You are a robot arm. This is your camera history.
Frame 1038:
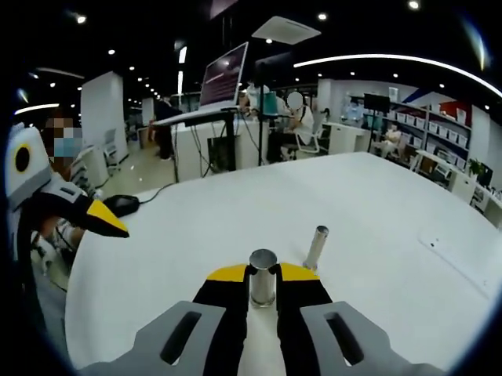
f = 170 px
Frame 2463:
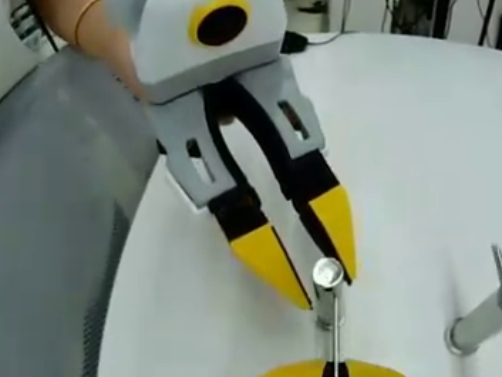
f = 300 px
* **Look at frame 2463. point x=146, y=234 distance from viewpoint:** 0.8 ft
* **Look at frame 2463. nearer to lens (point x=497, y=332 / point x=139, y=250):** Point x=497, y=332
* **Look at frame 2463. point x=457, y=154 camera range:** 0.8 ft
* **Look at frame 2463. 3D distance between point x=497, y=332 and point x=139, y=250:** 0.8 ft
